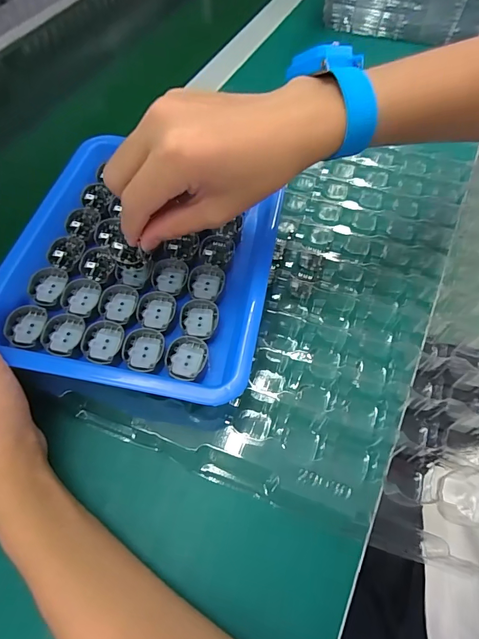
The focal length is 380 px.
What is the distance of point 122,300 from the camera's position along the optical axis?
10.15 inches

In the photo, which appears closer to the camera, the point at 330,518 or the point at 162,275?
the point at 330,518

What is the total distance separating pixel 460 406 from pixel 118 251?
0.422m

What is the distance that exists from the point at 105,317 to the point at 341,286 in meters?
0.184

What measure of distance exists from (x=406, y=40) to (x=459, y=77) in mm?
384

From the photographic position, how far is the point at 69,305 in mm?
253

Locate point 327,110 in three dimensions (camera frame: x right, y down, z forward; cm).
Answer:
(4.7, -11.2, 20.8)

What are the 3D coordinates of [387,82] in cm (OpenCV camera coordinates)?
(8.5, -13.5, 22.4)

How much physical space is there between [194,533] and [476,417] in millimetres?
378

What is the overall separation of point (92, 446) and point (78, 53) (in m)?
1.313

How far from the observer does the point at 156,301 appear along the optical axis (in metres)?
0.258

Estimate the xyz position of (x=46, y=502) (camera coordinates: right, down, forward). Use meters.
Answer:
(-0.097, 0.092, 0.186)

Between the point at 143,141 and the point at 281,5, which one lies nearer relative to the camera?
the point at 143,141

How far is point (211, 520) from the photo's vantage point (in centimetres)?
22.2

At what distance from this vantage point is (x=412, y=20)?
50.8 cm

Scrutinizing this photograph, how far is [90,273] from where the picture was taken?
0.266 meters

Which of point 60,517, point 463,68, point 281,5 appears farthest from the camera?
point 281,5

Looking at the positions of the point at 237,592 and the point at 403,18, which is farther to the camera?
the point at 403,18

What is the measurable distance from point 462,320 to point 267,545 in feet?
1.351

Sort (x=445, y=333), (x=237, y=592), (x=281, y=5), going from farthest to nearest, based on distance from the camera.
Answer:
(x=281, y=5) → (x=445, y=333) → (x=237, y=592)

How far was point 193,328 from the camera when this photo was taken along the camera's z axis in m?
0.249

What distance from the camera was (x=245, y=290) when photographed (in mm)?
281

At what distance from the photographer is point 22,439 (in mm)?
197
